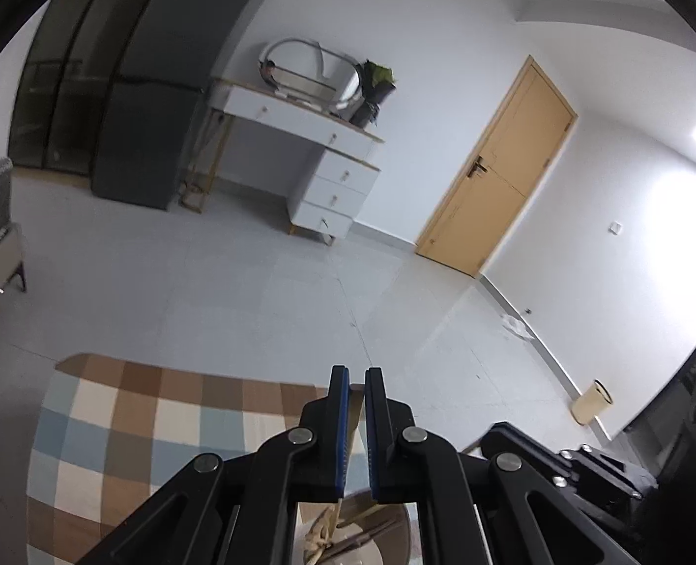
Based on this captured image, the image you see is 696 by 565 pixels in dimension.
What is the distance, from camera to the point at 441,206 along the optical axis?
7.746 feet

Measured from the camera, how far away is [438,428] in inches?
39.10

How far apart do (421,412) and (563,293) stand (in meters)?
1.93

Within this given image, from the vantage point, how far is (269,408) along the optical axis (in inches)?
15.85

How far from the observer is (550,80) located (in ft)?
5.75

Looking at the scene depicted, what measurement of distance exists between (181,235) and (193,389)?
1092mm

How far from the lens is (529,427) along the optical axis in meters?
1.24

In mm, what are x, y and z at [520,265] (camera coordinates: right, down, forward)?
(1640, -182, 2556)

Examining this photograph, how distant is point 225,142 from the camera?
148.9 centimetres

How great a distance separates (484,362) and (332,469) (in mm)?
1758

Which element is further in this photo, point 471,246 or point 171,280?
point 471,246

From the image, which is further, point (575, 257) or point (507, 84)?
point (575, 257)

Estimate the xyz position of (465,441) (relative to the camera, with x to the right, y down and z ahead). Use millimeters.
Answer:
(454, 606, 990)

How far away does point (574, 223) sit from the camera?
82.32 inches

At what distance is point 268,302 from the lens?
1165 millimetres

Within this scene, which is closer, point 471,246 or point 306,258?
point 306,258

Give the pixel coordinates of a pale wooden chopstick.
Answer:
(350,439)

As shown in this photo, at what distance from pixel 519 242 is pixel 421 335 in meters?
1.83
